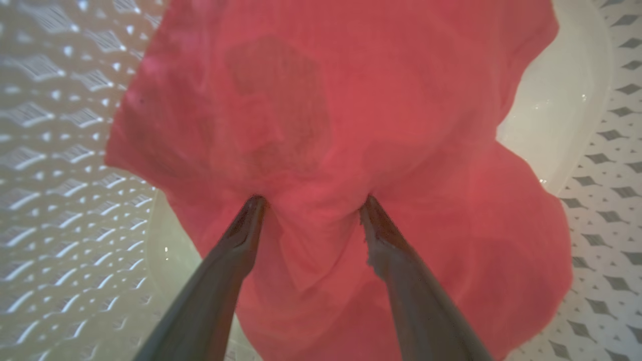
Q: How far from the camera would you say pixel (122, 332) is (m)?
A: Close to 0.12 metres.
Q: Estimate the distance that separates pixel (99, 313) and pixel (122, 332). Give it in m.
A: It comes to 0.02 metres.
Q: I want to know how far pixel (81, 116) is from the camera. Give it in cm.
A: I'd say 7 centimetres.
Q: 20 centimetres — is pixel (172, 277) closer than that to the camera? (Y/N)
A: Y.
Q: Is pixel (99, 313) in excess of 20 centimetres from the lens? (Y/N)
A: N.
